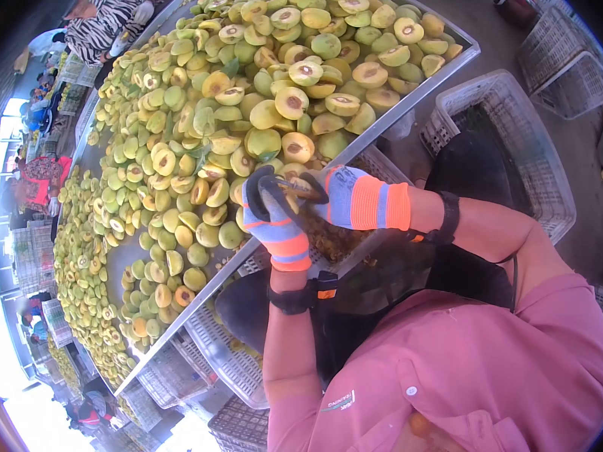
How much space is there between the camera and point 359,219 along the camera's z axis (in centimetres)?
26.7

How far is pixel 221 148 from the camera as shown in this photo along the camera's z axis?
1.285ft

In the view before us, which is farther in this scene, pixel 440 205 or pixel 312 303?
pixel 312 303

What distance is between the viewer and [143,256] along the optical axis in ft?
2.114

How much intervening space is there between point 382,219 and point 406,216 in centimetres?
2.9

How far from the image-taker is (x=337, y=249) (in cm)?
81.9

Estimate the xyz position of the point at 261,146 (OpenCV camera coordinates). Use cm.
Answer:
(-7.2, -14.5, 39.8)

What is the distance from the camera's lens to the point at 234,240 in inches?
18.18

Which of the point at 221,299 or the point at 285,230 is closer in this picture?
the point at 285,230

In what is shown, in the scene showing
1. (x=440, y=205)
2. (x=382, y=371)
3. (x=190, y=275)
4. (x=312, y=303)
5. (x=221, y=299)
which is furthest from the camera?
(x=190, y=275)

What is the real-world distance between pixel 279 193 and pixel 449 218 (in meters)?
0.204

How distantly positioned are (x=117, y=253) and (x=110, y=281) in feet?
0.490

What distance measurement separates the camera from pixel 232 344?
0.817 m

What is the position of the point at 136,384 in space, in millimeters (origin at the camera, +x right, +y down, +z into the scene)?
(-1495, 1384, 1294)

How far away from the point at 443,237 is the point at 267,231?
0.222 metres

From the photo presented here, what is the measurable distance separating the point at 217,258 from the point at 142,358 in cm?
58.9

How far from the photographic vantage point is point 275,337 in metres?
0.326

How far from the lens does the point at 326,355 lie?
14.65 inches

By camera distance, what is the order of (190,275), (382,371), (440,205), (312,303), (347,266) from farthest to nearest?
(347,266)
(190,275)
(312,303)
(440,205)
(382,371)

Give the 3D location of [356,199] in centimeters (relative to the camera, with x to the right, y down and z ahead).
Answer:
(6.3, -3.1, 26.1)

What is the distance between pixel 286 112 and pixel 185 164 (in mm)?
267

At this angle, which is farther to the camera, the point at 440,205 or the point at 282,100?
the point at 282,100

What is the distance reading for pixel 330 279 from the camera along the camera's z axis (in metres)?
0.332
